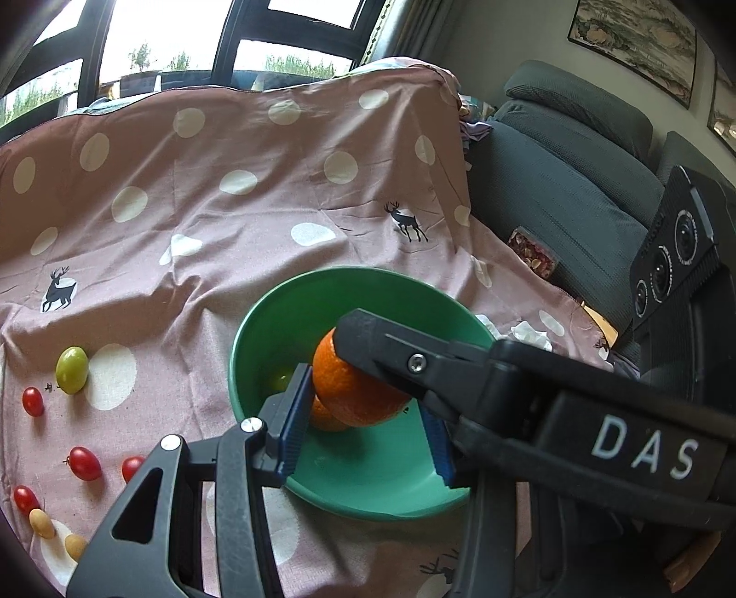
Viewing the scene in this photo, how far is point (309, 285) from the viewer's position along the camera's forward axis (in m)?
0.225

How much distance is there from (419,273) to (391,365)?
352 mm

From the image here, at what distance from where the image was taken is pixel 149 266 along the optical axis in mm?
260

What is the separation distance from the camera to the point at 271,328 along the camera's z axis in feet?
0.662

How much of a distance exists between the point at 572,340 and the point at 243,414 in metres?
0.559

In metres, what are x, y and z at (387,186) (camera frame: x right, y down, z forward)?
(0.034, -0.217, 0.504)

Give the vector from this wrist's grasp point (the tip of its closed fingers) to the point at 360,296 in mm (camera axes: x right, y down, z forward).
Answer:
(-7, -39, 122)

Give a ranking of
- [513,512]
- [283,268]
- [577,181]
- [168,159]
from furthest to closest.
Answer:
1. [577,181]
2. [168,159]
3. [283,268]
4. [513,512]

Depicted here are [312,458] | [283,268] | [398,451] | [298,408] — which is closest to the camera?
[298,408]

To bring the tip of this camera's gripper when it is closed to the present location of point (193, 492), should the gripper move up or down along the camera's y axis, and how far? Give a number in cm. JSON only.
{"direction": "down", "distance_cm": 2.4}

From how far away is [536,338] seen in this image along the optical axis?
0.355 m

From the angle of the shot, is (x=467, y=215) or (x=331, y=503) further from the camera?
(x=467, y=215)

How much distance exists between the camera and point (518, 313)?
17.40 inches

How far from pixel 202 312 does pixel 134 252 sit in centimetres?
18.3

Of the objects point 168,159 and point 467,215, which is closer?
point 168,159

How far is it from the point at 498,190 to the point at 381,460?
645 mm

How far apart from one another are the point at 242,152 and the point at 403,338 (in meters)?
0.504

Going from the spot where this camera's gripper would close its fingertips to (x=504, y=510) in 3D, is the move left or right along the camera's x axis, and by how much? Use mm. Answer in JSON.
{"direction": "right", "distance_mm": 32}

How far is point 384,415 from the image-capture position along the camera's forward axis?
0.101 meters

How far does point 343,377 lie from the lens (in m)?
0.098

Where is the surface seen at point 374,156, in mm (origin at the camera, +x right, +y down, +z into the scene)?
(10, -281, 499)

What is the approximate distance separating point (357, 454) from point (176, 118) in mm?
578

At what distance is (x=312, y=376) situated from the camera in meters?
0.109

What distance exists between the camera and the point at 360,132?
48.9 cm

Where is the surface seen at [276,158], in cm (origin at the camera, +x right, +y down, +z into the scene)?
(-17.1, -26.2, 45.2)

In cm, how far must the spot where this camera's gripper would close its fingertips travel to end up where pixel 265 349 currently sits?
10.0

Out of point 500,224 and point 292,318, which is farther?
point 500,224
